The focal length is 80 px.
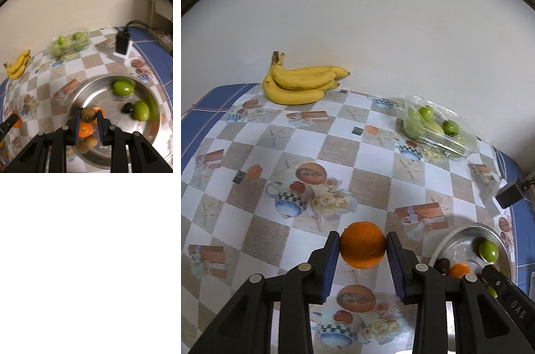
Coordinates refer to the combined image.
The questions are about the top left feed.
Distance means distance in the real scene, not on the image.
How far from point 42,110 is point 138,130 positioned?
29.3cm

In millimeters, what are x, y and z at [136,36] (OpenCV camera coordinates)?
(250, -257, 299)

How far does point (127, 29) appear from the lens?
0.154 metres

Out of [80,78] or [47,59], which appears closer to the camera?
[80,78]

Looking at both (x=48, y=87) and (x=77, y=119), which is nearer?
(x=77, y=119)

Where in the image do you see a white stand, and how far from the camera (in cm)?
(120, 55), 22.7 cm

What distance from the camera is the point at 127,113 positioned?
6.57 inches

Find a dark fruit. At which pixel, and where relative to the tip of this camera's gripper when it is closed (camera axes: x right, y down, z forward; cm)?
[127, 107], offset (9.2, 0.4, 3.9)

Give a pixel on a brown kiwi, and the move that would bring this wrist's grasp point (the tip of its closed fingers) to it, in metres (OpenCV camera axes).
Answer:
(88,115), offset (0.001, -0.002, -0.011)

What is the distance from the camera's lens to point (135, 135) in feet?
0.193

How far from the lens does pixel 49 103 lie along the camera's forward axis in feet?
0.786

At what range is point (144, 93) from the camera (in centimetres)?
17.3

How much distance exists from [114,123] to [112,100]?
60 mm

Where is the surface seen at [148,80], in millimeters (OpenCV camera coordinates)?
(194, -24, 201)

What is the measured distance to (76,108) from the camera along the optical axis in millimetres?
197

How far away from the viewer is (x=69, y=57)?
308 millimetres

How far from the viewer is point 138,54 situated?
0.249m

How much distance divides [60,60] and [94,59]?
0.459 feet

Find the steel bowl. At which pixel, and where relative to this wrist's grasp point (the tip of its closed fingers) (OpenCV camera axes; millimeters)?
(88, 90), offset (1, -34, 81)

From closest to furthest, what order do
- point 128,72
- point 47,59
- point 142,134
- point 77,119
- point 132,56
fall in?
point 77,119
point 142,134
point 128,72
point 132,56
point 47,59

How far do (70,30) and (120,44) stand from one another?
30.1 centimetres
